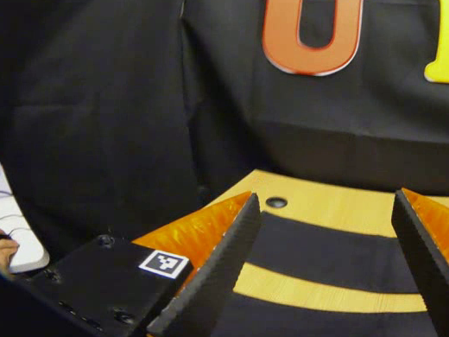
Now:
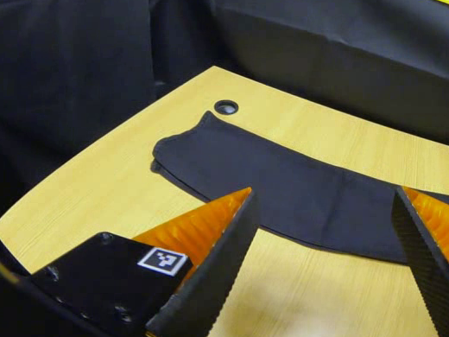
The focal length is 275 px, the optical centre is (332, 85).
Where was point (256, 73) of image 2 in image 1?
[295, 172]
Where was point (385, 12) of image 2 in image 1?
[400, 101]
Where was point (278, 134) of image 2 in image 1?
[333, 218]
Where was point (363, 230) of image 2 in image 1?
hidden
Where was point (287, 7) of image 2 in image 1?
[316, 110]
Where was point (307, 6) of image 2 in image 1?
[333, 107]
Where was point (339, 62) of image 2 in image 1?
[370, 150]
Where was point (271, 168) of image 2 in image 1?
[337, 245]
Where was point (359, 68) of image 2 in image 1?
[389, 152]
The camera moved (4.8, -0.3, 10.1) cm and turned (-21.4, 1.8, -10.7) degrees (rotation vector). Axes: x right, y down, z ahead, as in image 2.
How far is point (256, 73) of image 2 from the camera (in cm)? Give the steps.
In image 1: (295, 172)
Lens distortion: too large to triangulate
Estimated depth ~ 71.2 cm
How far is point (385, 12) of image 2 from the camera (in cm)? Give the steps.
In image 1: (400, 101)
Lens distortion: too large to triangulate
Estimated depth ~ 54.1 cm
